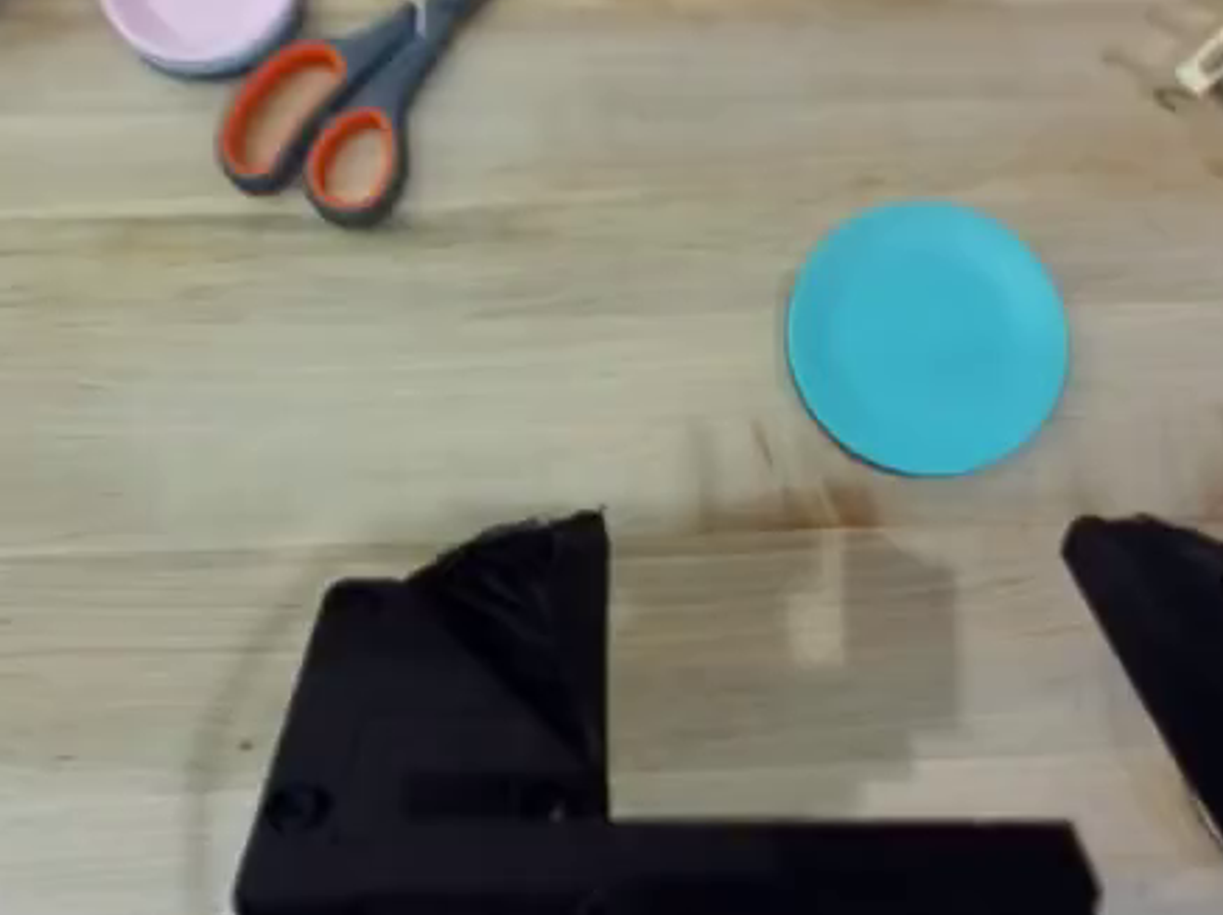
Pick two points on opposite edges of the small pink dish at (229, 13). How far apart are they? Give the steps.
Real size ≈ 7.8 cm
Edge pixels: (104, 13), (298, 13)
Apparent size = 298 - 104 = 194 px
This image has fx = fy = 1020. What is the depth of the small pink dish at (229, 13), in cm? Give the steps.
Distance = focal length · real size / apparent size = 1020 · 7.8 / 194 = 41.0 cm
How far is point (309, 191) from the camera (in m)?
0.411
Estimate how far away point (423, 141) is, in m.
0.428
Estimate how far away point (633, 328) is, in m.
0.418
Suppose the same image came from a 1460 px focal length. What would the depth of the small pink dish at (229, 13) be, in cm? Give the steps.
Distance = focal length · real size / apparent size = 1460 · 7.8 / 194 = 58.7 cm
